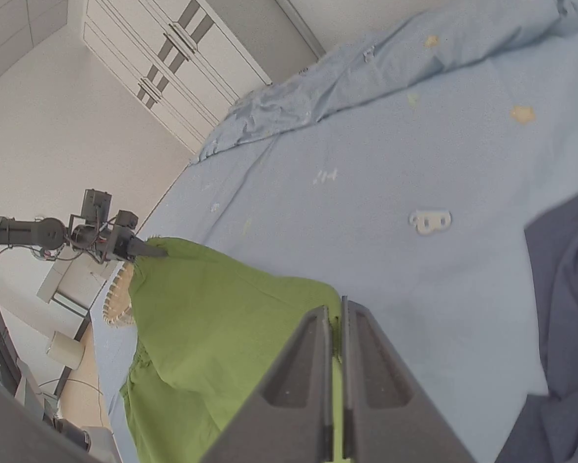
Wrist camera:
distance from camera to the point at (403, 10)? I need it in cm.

95.7 cm.

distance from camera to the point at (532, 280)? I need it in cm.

16.0 cm.

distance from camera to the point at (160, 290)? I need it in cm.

38.6 cm.

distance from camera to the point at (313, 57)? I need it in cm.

144.5 cm.

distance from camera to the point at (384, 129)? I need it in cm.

41.2 cm.

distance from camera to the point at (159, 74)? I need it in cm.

162.3 cm.

